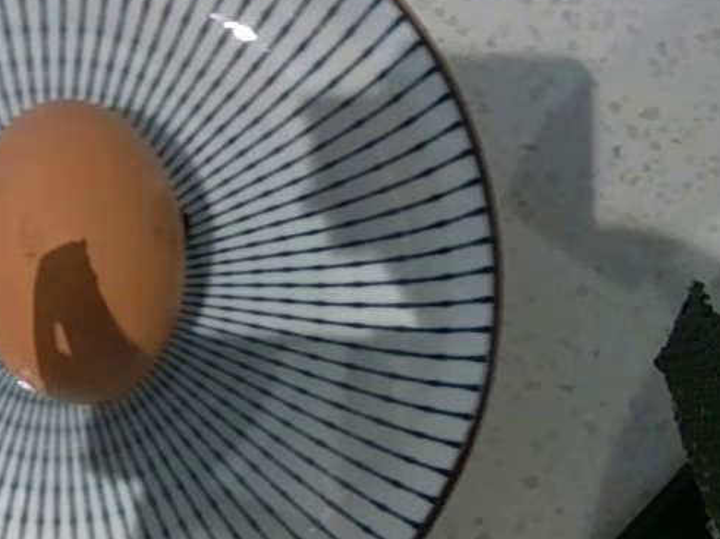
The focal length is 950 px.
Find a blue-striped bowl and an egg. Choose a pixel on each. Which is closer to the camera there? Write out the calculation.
Blue-striped bowl: pixel (169, 530), depth ≈ 20.8 cm
Egg: pixel (71, 220), depth ≈ 16.2 cm
Depths: 16.2 < 20.8
Closer: egg
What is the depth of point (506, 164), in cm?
22.5
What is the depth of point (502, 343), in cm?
22.3
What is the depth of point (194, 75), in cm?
21.5
